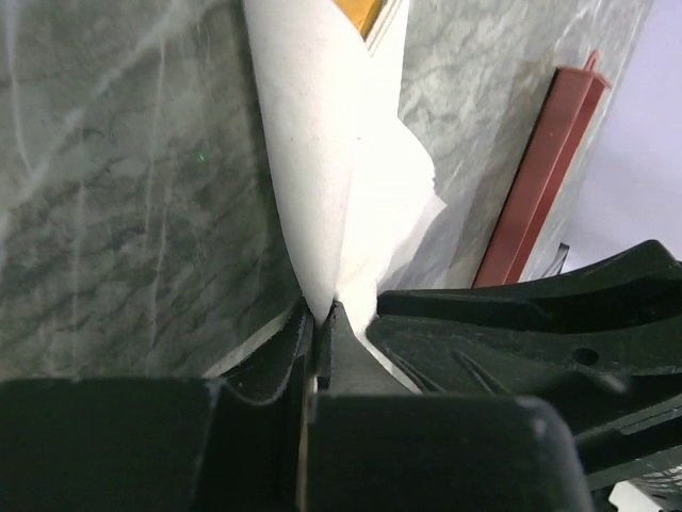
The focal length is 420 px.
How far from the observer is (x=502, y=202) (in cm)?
29.5

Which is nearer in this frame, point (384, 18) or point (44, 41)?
point (44, 41)

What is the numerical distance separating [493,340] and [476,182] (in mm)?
117

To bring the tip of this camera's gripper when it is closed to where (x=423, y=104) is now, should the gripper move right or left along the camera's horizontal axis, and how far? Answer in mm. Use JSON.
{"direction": "right", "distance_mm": 40}

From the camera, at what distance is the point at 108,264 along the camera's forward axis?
96mm

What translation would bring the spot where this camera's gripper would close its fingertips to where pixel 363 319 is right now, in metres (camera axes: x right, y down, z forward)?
(0.016, 0.007, 0.022)

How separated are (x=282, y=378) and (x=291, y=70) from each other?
68 millimetres

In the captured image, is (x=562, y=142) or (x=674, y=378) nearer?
(x=674, y=378)

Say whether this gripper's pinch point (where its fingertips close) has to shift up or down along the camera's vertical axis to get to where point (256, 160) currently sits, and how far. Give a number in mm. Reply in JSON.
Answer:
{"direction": "up", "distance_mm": 45}

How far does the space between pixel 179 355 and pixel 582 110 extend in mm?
295

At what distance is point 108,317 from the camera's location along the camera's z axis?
101 mm

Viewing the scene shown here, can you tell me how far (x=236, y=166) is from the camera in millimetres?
111

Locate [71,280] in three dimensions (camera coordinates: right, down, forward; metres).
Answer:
(-0.059, 0.005, 0.091)

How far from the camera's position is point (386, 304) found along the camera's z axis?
18.7 cm

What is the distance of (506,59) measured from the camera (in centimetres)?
20.6

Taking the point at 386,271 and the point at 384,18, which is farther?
the point at 386,271

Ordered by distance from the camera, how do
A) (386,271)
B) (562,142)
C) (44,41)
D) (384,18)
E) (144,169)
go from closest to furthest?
(44,41) < (144,169) < (384,18) < (386,271) < (562,142)

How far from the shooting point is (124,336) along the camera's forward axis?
0.107 m

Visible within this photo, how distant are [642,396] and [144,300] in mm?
156

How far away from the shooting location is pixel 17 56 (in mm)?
69

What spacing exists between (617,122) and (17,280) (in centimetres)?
57.8

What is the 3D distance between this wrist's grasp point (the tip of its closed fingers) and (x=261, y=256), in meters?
0.031

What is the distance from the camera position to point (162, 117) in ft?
0.299

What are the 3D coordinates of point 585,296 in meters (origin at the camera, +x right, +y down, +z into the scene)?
(0.101, 0.015, 0.170)

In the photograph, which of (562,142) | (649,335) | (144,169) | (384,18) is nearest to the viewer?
(144,169)

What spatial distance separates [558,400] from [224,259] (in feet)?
0.419

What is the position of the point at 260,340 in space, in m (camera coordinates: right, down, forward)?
(-0.029, 0.030, 0.151)
